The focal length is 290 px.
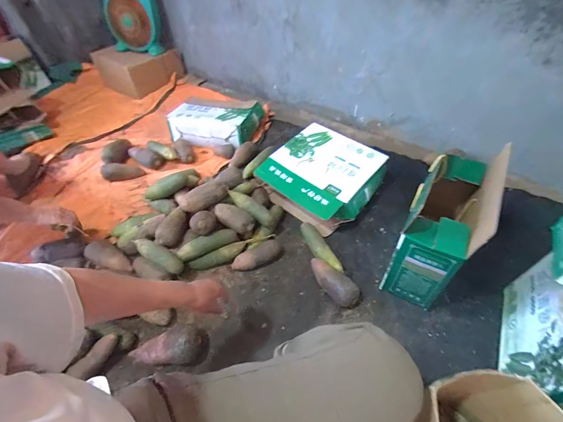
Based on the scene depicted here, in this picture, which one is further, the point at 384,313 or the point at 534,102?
the point at 534,102

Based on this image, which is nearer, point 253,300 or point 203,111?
point 253,300

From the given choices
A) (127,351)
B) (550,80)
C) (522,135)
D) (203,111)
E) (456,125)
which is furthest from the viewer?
(203,111)

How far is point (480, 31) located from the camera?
2.901 ft

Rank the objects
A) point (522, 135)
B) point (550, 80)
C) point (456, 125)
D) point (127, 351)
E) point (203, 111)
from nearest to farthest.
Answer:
point (127, 351) < point (550, 80) < point (522, 135) < point (456, 125) < point (203, 111)

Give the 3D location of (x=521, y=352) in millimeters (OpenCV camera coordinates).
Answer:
(542, 319, 658)

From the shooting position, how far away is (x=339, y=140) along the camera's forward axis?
108.0 centimetres

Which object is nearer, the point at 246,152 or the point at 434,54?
the point at 434,54

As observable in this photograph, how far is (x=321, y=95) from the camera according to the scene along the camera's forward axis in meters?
1.334

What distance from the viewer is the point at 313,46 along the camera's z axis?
1164 millimetres

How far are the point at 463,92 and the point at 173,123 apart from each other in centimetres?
111.2

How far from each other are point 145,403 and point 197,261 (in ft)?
1.797

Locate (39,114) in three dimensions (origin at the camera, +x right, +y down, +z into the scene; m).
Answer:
(-0.990, -0.394, 1.190)

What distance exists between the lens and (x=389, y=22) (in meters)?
1.016

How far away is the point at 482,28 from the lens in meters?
0.877

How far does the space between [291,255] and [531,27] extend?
953 millimetres

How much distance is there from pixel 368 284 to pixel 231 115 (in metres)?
0.883

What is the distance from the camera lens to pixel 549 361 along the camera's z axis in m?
0.567

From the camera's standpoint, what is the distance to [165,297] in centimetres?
47.5

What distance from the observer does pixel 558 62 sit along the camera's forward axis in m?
0.838

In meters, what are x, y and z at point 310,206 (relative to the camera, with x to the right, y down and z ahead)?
(0.096, -0.015, 0.976)

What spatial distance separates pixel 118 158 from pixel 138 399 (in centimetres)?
110.0

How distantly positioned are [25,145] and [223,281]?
1018 millimetres
